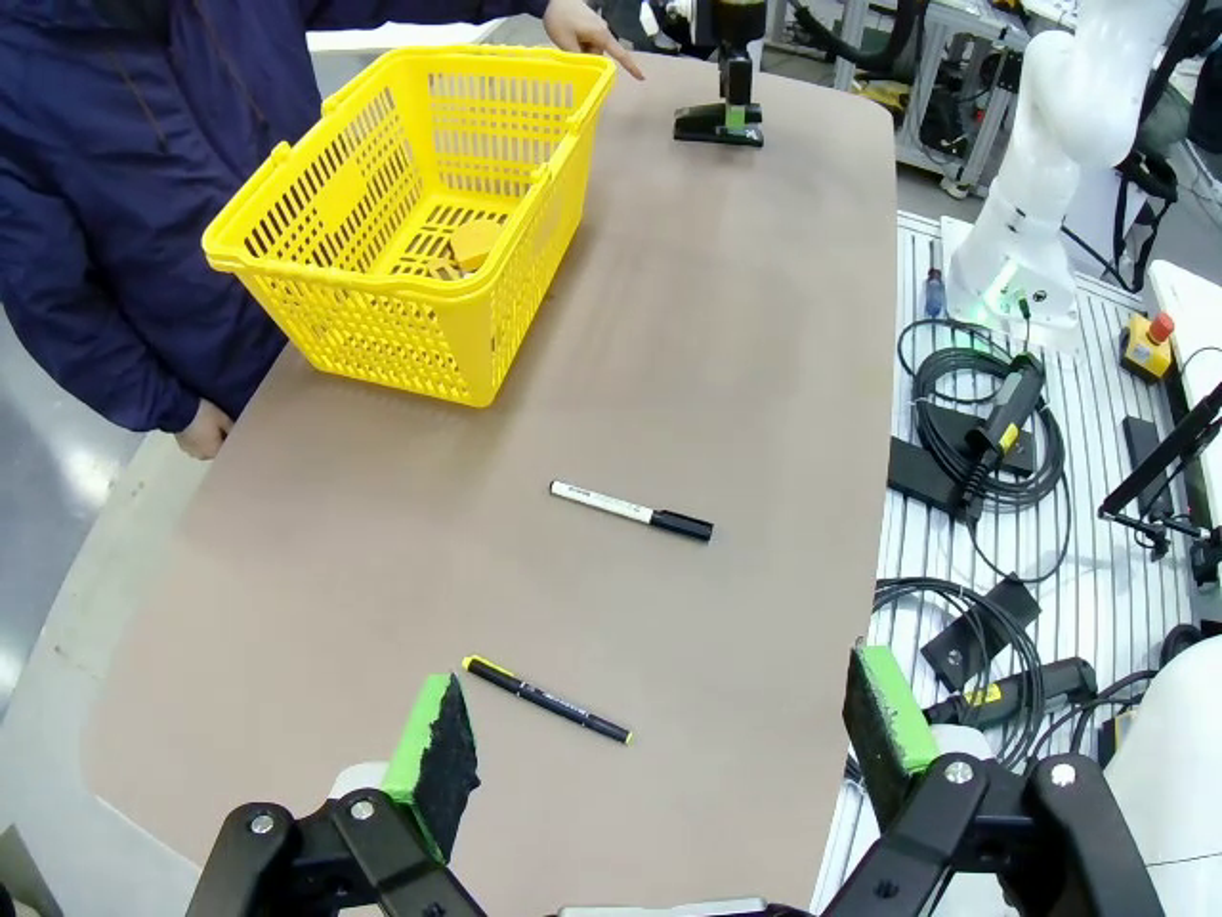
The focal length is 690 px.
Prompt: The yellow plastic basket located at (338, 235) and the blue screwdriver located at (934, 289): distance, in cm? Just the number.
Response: 77.3

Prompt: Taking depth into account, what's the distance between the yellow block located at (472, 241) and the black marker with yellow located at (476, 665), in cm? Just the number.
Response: 43.0

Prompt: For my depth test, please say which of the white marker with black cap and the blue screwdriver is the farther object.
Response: blue screwdriver

